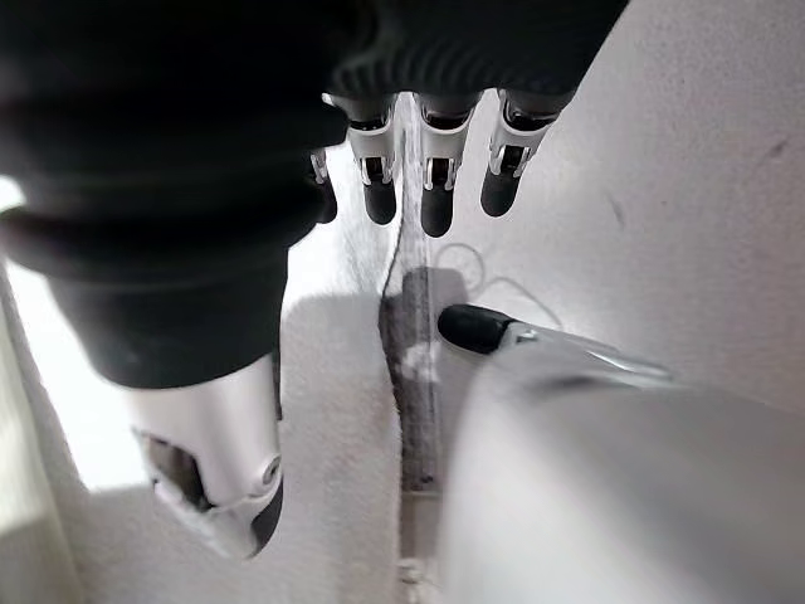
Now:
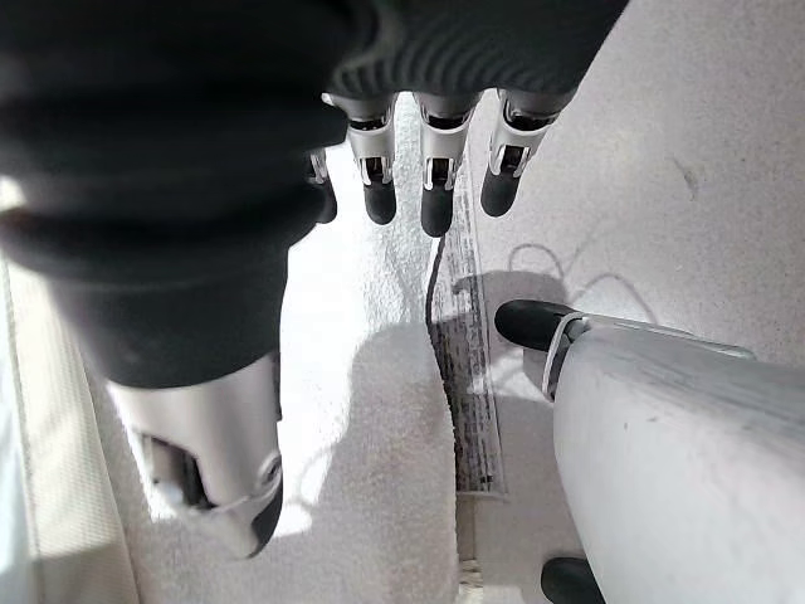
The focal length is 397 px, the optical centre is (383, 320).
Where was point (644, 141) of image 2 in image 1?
[584, 174]
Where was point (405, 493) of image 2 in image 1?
[354, 498]
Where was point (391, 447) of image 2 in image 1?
[343, 452]
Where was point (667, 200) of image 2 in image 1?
[598, 230]
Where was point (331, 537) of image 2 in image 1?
[279, 545]
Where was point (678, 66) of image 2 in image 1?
[617, 109]
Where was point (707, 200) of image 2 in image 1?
[631, 234]
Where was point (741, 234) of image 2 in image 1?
[656, 266]
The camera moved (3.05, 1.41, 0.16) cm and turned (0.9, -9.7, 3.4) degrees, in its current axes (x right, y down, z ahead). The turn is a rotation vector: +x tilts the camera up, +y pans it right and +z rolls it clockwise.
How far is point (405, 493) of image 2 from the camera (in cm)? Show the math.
Match in image 1: (354, 498)
Lens distortion: small
Corrected for the turn = (354, 498) rotated by (-0.9, 9.7, -3.4) degrees = (432, 506)
Disparity in x = 432 − 405 = 27 px
Pixels from centre = 432 − 383 = 49 px
Depth = (focal length × move right − pixels from centre × move ahead) / disparity = (397 × 3.05 − 49 × 0.16) / 27 = (1210.85 − 7.84) / 27 = 1203.01 / 27 = 44.6 cm
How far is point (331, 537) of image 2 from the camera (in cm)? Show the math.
Match in image 1: (279, 545)
Lens distortion: small
Corrected for the turn = (279, 545) rotated by (-0.9, 9.7, -3.4) degrees = (361, 551)
Disparity in x = 361 − 331 = 30 px
Pixels from centre = 361 − 383 = -22 px
Depth = (focal length × move right − pixels from centre × move ahead) / disparity = (397 × 3.05 − (-22) × 0.16) / 30 = (1210.85 − (-3.52)) / 30 = 1214.37 / 30 = 40.5 cm
